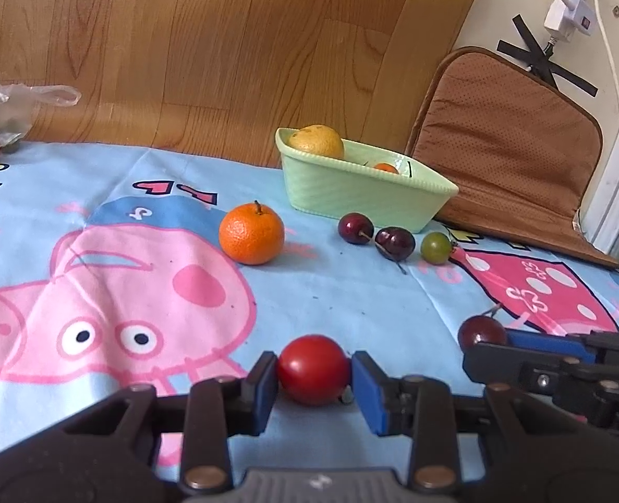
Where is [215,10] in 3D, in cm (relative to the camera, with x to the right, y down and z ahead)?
(-11.4, -28.9, 38.9)

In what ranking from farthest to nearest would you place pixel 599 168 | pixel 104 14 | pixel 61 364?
pixel 599 168, pixel 104 14, pixel 61 364

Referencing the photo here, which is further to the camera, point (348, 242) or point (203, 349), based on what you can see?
point (348, 242)

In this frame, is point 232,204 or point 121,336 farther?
point 232,204

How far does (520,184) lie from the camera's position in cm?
55.3

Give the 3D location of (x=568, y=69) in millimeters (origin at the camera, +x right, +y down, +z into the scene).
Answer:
(421, -307, 482)

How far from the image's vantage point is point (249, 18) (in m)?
0.402

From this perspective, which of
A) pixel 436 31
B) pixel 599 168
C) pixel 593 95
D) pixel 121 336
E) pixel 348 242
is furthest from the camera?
pixel 599 168

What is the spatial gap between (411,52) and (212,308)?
42.9 cm

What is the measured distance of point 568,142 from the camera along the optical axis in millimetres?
526

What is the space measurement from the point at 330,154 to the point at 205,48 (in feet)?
0.694

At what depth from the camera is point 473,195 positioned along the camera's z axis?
533 millimetres

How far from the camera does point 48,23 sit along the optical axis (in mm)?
358

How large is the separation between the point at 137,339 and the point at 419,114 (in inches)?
18.26

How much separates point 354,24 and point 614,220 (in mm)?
578

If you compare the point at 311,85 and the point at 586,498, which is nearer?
the point at 586,498

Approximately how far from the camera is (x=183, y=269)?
220mm

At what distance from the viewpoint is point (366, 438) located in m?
0.147

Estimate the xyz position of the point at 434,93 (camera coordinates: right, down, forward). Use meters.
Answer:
(0.169, -0.218, 0.481)

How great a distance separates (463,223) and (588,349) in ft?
0.905

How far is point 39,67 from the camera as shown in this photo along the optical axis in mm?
386

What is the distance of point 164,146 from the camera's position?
0.443 meters

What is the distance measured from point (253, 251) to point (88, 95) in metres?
0.380
